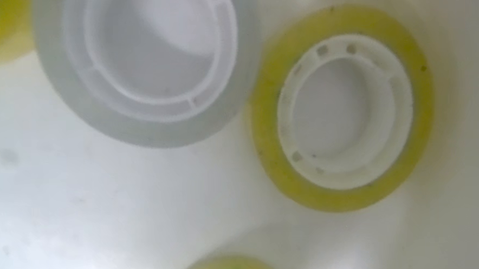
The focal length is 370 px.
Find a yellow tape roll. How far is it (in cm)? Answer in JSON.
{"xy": [336, 31], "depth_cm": 8.5}
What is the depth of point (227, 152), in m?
0.10
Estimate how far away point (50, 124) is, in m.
0.09
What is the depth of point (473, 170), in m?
0.09
